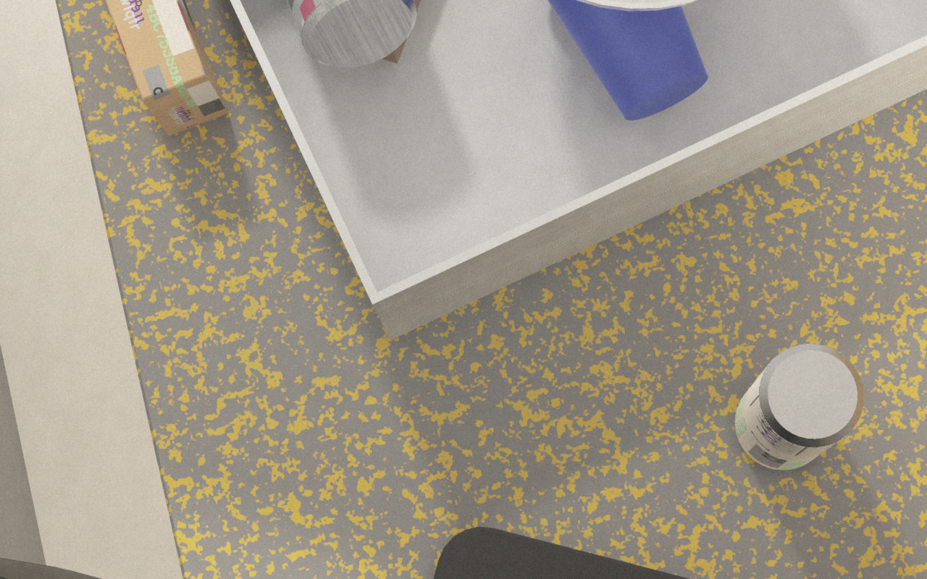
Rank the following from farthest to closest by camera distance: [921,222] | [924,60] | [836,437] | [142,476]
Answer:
[142,476] > [921,222] > [924,60] > [836,437]

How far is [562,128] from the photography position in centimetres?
114.3

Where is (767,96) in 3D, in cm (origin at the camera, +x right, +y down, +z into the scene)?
(17.9, -11.4, 114.2)

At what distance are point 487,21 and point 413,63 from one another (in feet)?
0.167

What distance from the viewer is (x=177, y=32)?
3.557 ft

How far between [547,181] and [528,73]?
6.7 centimetres

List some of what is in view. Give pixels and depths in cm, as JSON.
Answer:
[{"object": "can", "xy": [799, 407], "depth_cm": 97.7}]

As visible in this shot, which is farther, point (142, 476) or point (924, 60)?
point (142, 476)

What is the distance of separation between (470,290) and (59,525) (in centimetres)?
80.5

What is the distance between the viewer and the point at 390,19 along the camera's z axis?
106.8 cm

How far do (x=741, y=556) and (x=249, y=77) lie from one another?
0.403 metres

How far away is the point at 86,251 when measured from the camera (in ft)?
5.971

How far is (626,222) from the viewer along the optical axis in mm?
1112

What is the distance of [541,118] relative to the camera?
3.757ft

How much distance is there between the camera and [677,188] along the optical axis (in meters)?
1.086

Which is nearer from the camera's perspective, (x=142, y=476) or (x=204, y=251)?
(x=204, y=251)

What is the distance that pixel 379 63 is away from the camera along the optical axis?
1155 mm

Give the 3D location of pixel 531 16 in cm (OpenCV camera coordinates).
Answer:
(4.0, -16.3, 115.7)
